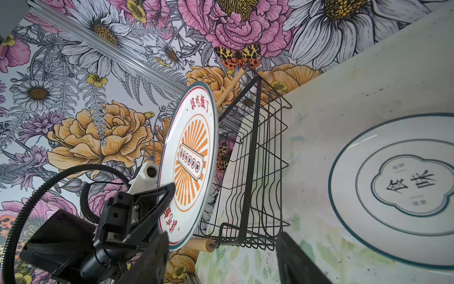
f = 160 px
If this photo were printed as a transparency, would the white dark-rimmed plate at [391, 181] appear on the left or right when viewed face-up?
right
If you stood opposite the camera facing the lens, which side is the white dark-rimmed plate at [391, 181] on, right or left?
left
